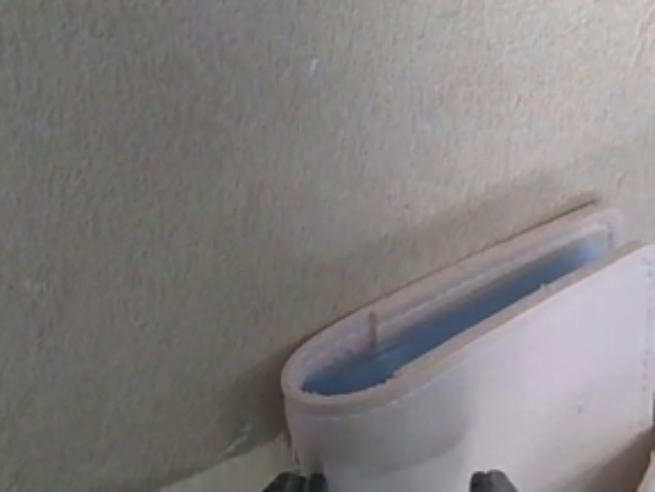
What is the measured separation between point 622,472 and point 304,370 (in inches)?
3.12

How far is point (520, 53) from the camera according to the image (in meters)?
0.159

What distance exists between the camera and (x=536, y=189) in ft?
0.571

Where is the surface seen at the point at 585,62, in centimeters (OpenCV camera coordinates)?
(4.5, -3.2, 16.9)

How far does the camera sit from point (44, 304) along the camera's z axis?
0.420ft

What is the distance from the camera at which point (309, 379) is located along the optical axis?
150 millimetres

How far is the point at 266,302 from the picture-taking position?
148mm

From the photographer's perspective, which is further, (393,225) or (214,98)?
(393,225)

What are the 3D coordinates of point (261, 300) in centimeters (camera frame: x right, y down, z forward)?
(-0.9, 0.8, 14.8)

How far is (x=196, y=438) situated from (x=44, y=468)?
0.023 meters

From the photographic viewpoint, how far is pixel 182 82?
127mm

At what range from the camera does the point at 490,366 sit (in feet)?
0.508

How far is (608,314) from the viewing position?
0.167m

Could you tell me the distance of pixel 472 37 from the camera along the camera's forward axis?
5.98 inches

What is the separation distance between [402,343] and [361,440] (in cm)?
2.0

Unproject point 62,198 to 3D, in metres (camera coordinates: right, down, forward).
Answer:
(-0.032, -0.005, 0.124)

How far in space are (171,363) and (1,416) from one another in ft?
0.078

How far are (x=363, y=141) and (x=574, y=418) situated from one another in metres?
0.066
